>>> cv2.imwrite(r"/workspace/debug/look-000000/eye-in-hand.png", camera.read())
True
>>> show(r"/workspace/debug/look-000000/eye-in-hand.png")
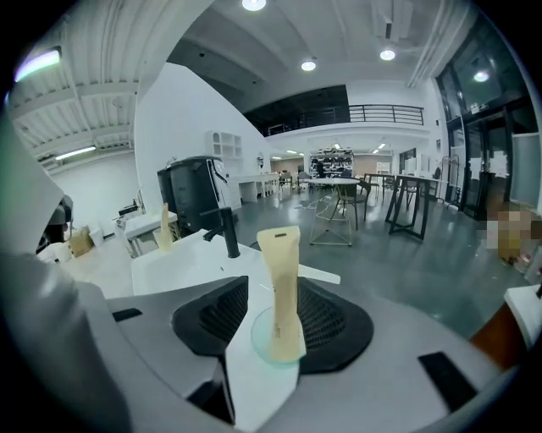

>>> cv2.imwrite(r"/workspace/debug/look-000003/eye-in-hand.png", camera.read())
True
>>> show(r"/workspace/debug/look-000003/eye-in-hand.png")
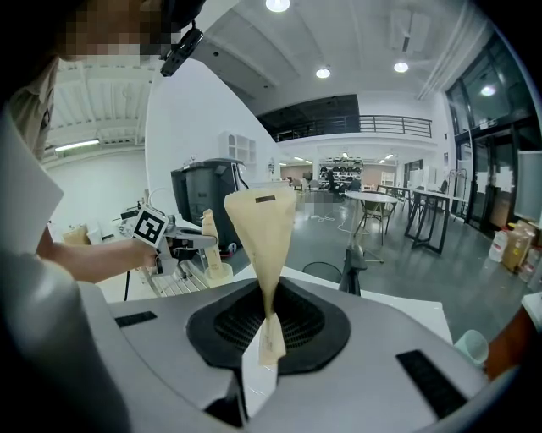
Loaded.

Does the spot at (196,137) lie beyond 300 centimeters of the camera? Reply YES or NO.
NO.
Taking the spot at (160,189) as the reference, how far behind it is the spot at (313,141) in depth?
Approximately 430 centimeters.
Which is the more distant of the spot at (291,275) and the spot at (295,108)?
The spot at (295,108).
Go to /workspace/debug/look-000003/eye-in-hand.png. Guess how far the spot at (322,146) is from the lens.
Approximately 536 centimeters.
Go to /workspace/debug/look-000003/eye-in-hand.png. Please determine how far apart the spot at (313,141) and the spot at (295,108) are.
Approximately 249 centimeters.
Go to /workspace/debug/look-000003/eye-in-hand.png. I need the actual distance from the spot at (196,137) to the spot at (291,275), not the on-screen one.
Approximately 274 centimeters.
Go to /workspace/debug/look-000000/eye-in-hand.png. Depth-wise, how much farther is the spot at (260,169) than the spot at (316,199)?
Approximately 86 centimeters.
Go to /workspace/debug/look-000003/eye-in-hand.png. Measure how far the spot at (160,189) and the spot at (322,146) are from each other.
Approximately 626 centimeters.
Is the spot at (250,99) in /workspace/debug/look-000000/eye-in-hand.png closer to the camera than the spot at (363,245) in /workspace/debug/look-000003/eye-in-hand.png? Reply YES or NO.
NO.
